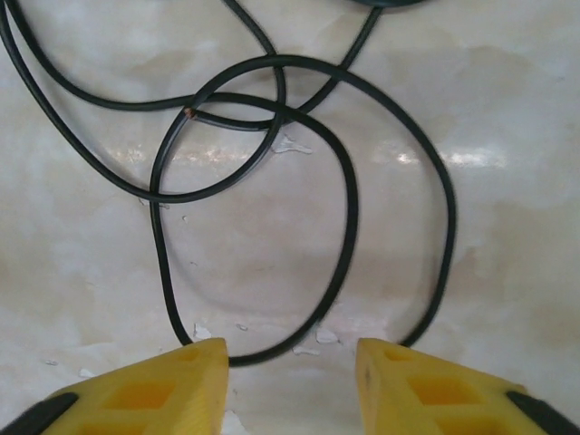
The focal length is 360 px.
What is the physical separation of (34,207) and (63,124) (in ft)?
0.114

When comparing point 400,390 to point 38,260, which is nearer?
point 400,390

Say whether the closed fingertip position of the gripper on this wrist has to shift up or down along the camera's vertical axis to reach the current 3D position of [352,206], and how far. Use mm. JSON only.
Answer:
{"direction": "up", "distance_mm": 40}

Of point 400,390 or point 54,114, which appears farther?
point 54,114

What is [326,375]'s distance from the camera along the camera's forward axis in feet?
0.447

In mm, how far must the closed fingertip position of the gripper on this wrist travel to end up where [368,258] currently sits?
47

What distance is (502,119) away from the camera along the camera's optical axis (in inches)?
4.41

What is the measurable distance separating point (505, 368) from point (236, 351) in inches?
3.94

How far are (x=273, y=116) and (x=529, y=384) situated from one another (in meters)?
0.134

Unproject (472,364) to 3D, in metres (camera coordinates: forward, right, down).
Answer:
(0.130, 0.067, 0.053)

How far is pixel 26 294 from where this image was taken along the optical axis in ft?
0.465

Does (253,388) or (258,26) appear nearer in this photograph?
(258,26)

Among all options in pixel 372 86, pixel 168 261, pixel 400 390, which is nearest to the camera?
pixel 400 390

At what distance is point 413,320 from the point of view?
0.421 feet

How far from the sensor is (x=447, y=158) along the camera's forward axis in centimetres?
11.6

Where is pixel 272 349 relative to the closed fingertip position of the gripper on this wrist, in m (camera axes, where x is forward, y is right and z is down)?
(0.043, -0.007, 0.014)

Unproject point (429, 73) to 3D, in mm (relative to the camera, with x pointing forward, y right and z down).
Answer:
(111, 44, -46)

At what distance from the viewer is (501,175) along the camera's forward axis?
116mm

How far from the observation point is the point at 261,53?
0.115m

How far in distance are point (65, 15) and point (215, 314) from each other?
0.380 feet

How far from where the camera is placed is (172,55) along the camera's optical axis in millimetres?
118

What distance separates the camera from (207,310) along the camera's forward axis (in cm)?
13.6

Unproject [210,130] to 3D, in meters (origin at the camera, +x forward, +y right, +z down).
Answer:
(0.121, -0.027, -0.031)

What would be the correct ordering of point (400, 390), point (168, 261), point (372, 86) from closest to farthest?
point (400, 390)
point (372, 86)
point (168, 261)

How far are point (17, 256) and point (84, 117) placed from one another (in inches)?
2.47

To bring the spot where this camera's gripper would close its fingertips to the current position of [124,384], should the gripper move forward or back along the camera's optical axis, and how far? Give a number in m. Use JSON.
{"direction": "back", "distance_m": 0.025}

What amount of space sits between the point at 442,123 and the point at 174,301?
114mm
